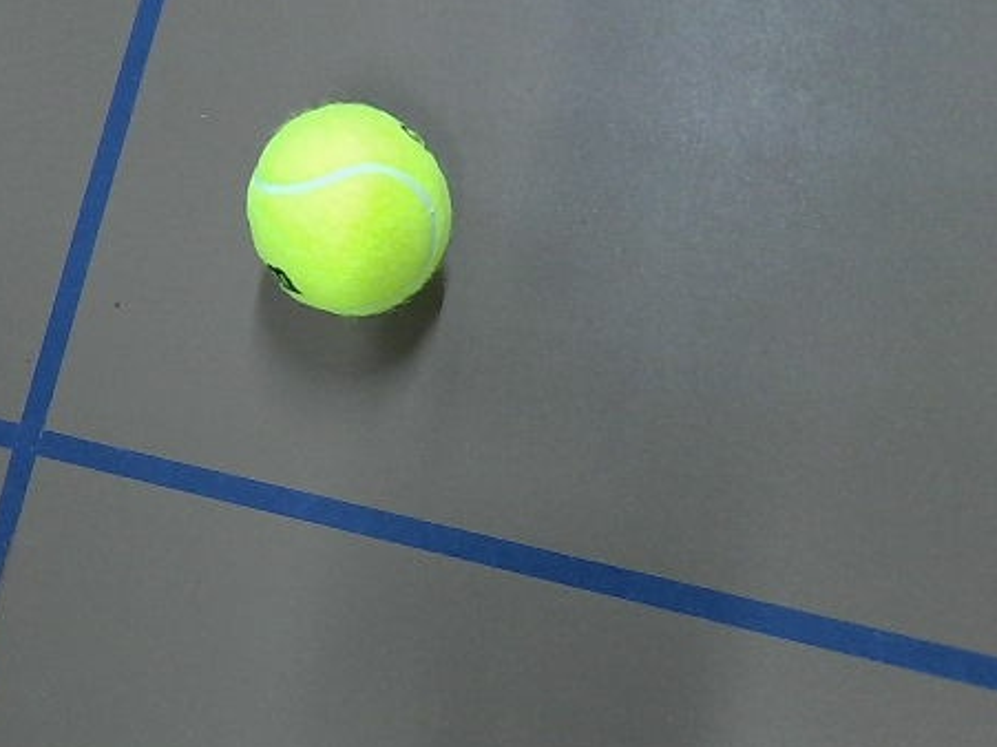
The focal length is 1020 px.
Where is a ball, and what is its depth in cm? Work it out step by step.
Position in the image: (350, 195)
Endpoints: (287, 123), (410, 295)
Size in pixels = √((410 − 287)² + (295 − 123)²) = 211 px
Physical size ≈ 6.7 cm
Distance from the camera = focal length × physical size / size in pixels = 1020 × 6.7 / 211 = 32.4 cm
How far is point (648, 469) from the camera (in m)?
0.349
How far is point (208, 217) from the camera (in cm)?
38.9
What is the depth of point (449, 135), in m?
0.376
